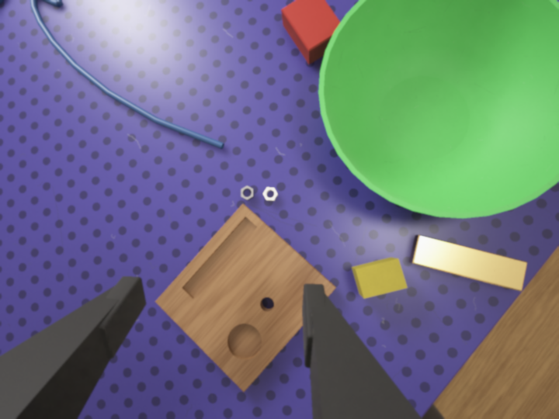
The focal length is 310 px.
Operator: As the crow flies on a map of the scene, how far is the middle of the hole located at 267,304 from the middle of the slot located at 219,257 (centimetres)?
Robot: 4.9
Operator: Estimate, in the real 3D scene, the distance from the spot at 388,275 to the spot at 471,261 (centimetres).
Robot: 6.1
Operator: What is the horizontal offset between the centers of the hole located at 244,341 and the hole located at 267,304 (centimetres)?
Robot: 3.1
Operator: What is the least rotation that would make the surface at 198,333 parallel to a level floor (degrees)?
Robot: 0
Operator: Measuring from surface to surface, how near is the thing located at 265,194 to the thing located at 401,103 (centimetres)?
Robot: 6.0
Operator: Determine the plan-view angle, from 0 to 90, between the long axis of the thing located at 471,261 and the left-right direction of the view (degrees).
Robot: 15
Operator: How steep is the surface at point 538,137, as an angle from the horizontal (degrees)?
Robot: 55
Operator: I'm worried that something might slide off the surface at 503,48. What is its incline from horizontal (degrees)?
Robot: 54
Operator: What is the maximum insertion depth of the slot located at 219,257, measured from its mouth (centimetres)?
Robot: 0.4
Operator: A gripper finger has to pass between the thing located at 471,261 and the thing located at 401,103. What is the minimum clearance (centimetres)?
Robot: 2.8
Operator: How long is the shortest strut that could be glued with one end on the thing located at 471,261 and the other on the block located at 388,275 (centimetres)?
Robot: 1.1
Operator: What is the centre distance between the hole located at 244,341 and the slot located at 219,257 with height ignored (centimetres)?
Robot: 6.3
